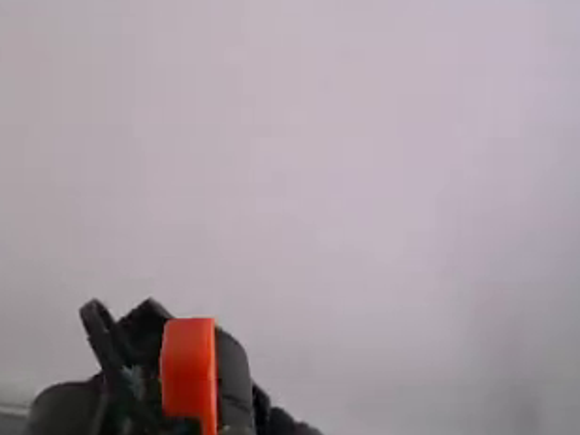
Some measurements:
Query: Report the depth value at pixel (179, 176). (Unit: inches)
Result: approx. 36.9 inches
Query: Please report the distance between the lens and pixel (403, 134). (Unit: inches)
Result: approx. 37.5 inches
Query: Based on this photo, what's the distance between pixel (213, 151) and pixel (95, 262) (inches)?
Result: approx. 8.4 inches
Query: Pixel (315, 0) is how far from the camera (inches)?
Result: approx. 35.8 inches
